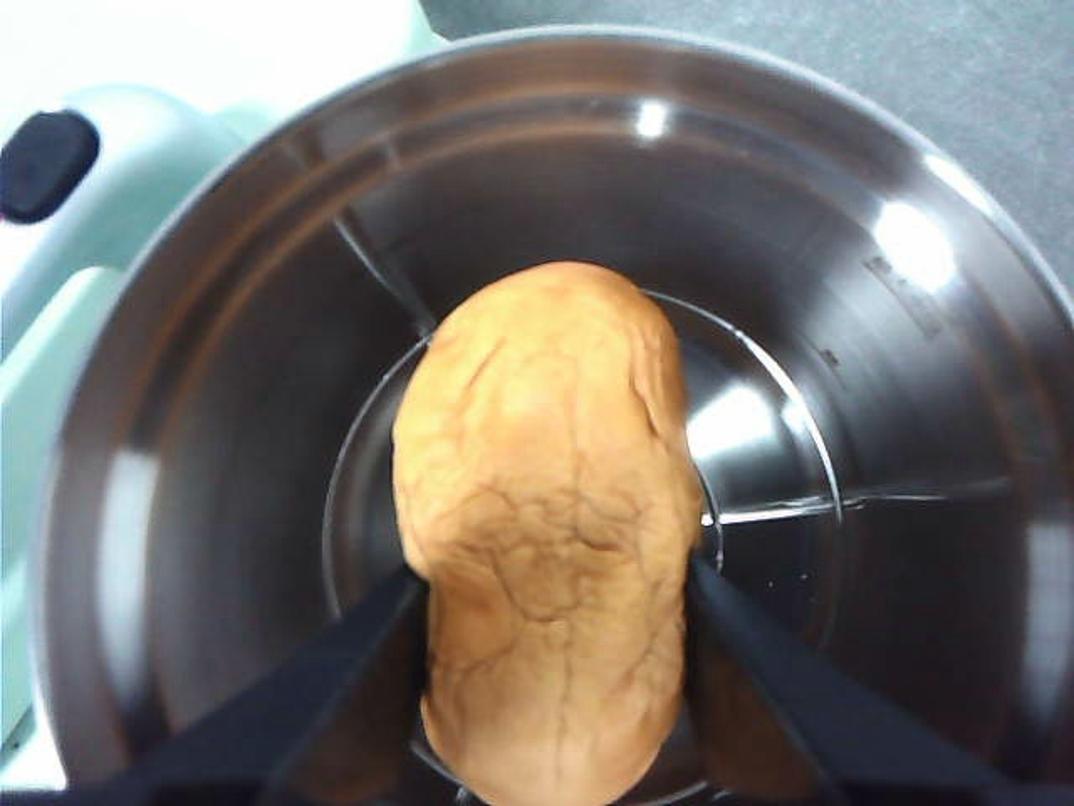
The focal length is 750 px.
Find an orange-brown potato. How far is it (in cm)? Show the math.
Pixel: (547, 506)
Endpoints: (404, 557), (701, 518)
Apparent size = √((701 - 404)² + (557 - 518)²) = 300 px
True size ≈ 4.4 cm
Distance = focal length · true size / apparent size = 750 · 4.4 / 300 = 11.0 cm
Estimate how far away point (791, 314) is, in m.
0.146
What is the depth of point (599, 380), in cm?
11.2
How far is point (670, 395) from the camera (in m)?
0.116
